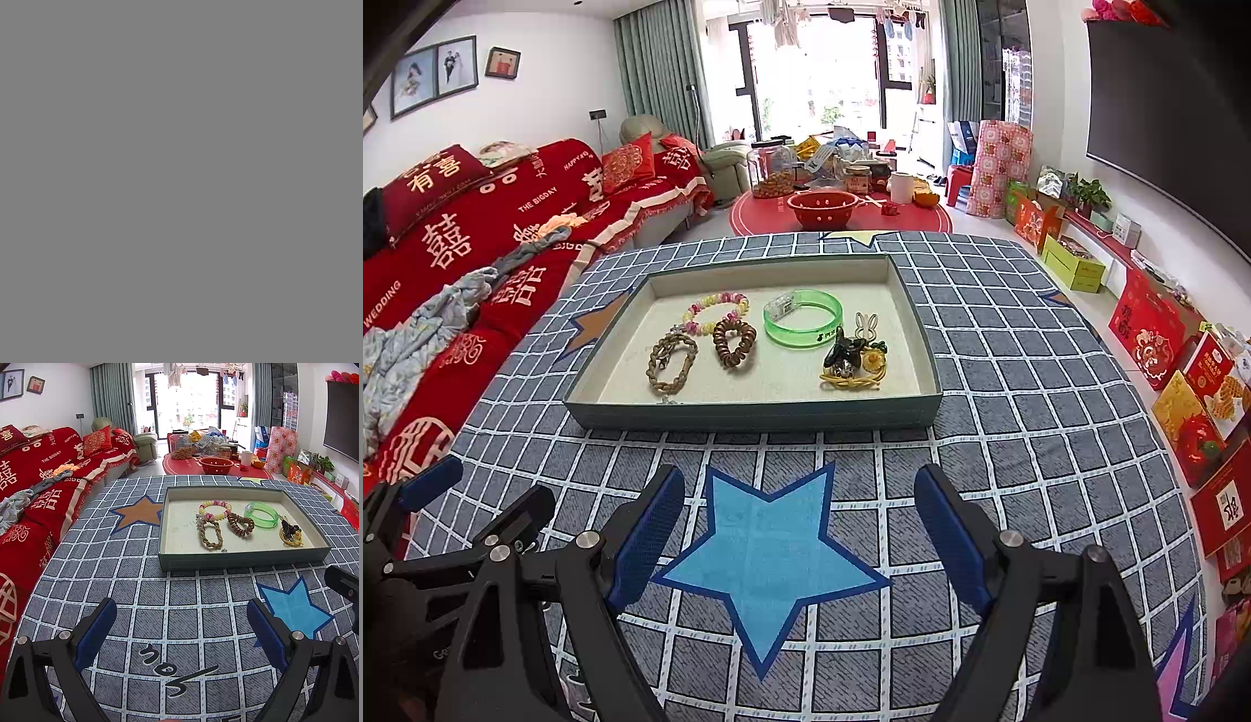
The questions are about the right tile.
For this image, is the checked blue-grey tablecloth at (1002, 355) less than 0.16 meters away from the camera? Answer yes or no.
No.
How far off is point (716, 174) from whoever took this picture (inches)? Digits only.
82.8
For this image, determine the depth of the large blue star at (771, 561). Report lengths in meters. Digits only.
0.175
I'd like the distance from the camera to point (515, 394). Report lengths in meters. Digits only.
0.300
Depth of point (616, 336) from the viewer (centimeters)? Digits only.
31.2
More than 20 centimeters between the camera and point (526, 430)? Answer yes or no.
Yes.
